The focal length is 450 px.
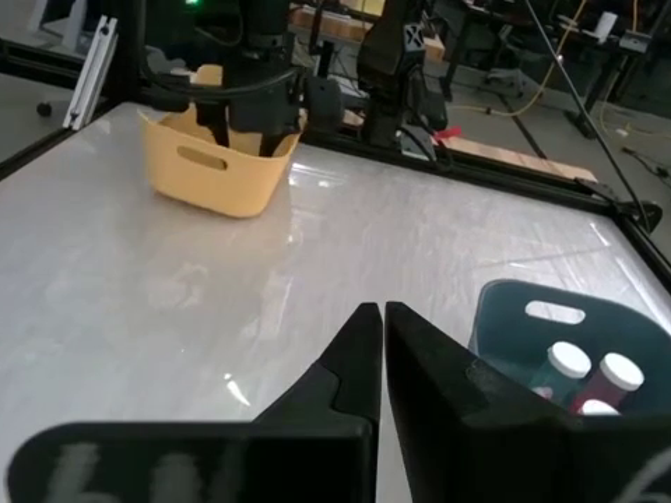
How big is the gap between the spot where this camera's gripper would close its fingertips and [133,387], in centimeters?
23.8

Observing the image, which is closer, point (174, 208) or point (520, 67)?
point (174, 208)

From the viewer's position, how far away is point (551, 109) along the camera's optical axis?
4320 millimetres

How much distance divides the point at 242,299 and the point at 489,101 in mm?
4150

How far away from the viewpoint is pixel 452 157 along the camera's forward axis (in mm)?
679

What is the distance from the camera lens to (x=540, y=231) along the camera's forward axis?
58.0 centimetres

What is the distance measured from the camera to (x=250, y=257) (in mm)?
418

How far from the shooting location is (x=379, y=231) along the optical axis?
50.0cm

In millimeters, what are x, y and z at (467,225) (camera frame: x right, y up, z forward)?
(162, 32, 555)

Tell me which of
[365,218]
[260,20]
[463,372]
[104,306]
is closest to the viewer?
[463,372]

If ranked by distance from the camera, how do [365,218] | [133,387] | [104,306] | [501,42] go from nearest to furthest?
[133,387]
[104,306]
[365,218]
[501,42]

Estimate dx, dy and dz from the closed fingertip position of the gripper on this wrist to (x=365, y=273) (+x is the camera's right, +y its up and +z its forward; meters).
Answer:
(0.016, -0.002, 0.325)

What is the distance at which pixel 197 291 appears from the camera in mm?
369

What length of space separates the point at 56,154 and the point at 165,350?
30.3 centimetres

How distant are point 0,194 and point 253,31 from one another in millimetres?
272

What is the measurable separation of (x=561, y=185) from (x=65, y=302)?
67.0 cm

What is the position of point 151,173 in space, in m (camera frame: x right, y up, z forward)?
(-0.172, 0.073, 0.430)

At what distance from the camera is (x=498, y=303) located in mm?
332

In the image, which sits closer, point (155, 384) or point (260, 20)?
point (155, 384)

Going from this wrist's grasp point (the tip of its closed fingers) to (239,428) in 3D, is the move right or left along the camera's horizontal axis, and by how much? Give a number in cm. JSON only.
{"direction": "left", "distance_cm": 2.1}

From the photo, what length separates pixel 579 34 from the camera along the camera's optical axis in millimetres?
3598

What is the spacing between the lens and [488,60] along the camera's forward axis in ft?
13.86

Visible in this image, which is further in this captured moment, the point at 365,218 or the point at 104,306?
the point at 365,218

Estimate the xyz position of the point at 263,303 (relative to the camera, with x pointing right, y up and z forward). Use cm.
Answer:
(-5.8, -4.3, 37.2)

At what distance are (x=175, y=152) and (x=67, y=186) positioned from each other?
0.13 metres

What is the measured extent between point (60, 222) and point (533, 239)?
1.676 ft

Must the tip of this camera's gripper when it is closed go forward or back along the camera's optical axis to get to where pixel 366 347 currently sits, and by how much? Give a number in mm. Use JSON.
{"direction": "back", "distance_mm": 29}
